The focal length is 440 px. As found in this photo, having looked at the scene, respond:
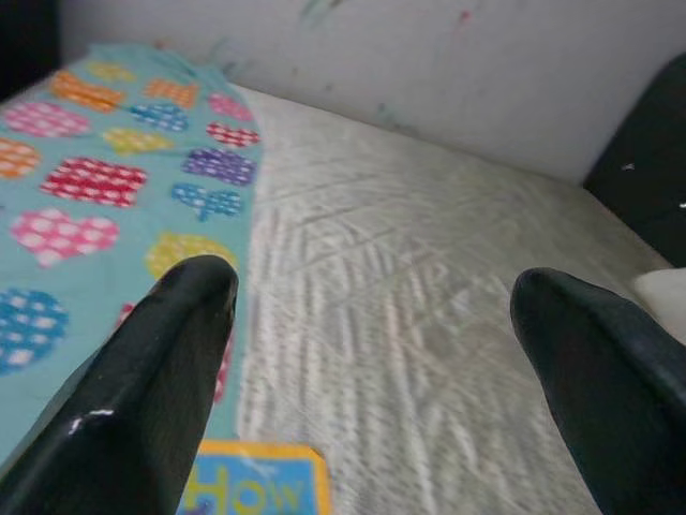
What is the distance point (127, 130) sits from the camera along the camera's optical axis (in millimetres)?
870

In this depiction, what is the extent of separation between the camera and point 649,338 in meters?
0.07

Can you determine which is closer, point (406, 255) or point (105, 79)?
point (406, 255)

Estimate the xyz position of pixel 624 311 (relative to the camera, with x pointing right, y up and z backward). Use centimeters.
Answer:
(4.7, -0.9, -7.4)

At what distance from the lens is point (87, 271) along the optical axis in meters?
0.56

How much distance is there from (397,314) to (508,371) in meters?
0.19

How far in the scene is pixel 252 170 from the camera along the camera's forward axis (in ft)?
3.02

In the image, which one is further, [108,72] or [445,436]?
[108,72]

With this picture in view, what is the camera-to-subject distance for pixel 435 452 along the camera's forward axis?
1.656ft

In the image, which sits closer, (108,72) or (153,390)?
(153,390)

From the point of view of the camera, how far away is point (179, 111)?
1.02 metres

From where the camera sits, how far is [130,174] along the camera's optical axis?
0.76 meters

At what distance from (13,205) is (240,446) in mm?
480

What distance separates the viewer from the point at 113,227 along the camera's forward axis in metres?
0.63

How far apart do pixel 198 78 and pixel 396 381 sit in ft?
3.42

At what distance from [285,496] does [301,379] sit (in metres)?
0.14

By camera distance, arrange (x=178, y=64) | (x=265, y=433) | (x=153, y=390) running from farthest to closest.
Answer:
1. (x=178, y=64)
2. (x=265, y=433)
3. (x=153, y=390)

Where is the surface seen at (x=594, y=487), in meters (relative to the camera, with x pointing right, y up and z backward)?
(0.042, -0.039, -0.074)

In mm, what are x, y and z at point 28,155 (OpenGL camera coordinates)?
(-521, 167, -707)

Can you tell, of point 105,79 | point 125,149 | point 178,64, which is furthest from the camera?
point 178,64

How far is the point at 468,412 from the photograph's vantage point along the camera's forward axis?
1.870ft

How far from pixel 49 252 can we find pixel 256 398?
336 millimetres

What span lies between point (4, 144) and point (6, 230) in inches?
9.07
